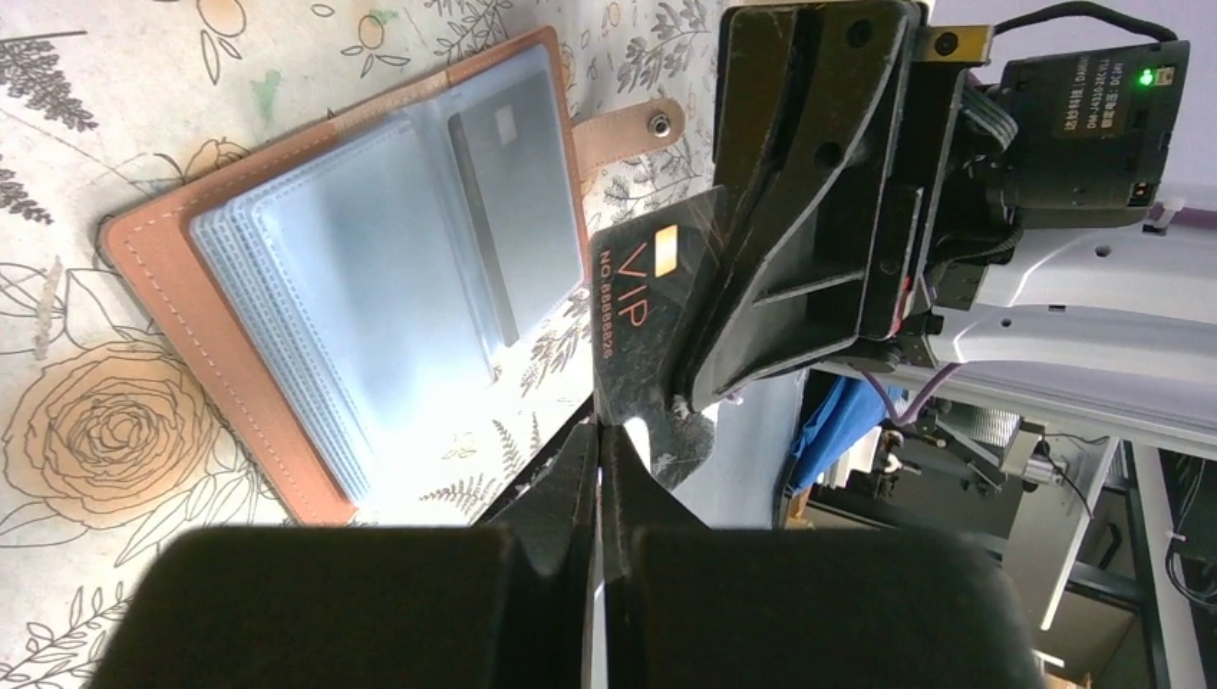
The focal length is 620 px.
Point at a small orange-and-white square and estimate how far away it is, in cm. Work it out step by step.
Pixel: (665, 247)
Endpoints: (665, 227), (665, 273)
Apparent size = 273 − 227 = 46 px
Physical size ≈ 1.1 cm
Distance from the camera = focal length × physical size / apparent size = 620 × 1.1 / 46 = 14.8 cm
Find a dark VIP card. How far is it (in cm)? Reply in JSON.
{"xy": [639, 309], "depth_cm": 14.4}
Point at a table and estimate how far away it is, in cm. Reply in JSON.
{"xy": [86, 445], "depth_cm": 12.5}
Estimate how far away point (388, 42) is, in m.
0.167
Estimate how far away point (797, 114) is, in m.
0.181
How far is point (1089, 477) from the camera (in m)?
0.889
